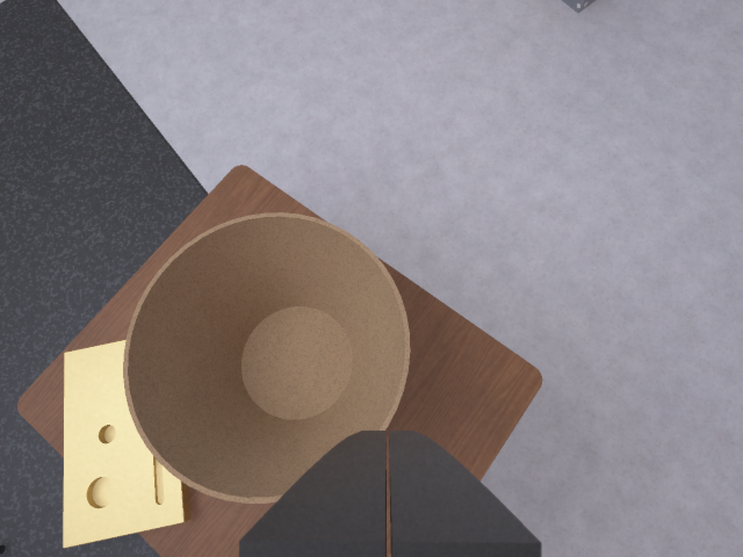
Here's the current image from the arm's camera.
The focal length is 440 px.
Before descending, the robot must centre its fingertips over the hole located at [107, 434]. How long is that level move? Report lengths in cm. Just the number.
22

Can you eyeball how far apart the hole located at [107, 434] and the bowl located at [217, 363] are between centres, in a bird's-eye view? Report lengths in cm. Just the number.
16

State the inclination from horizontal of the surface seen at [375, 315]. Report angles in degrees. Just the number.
66

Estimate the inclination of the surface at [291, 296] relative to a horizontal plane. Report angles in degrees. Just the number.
63

